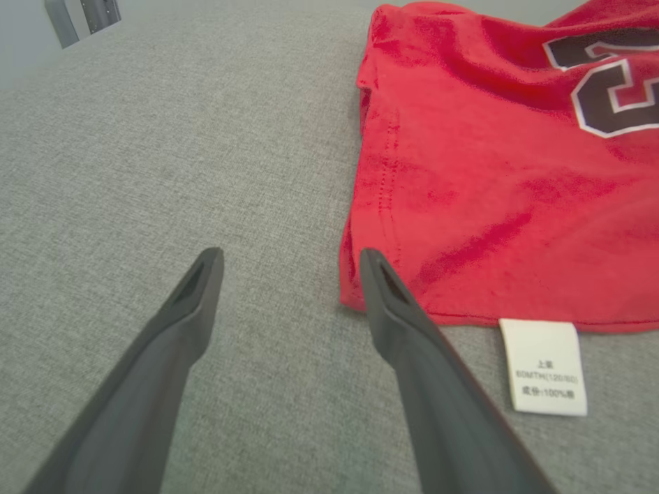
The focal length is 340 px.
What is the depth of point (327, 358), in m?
0.122
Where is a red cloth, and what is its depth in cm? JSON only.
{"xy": [540, 210], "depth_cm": 15.3}
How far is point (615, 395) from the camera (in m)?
0.113
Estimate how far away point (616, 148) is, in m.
0.183
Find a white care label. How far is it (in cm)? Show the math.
Pixel: (540, 340)
Endpoints: (537, 321), (551, 414)
Span in the image = sqrt((551 - 537)**2 + (414 - 321)**2) = 94 px
Physical span ~ 3.1 cm
Distance = focal length * physical span / span in the image = 340 * 3.1 / 94 = 11.2 cm
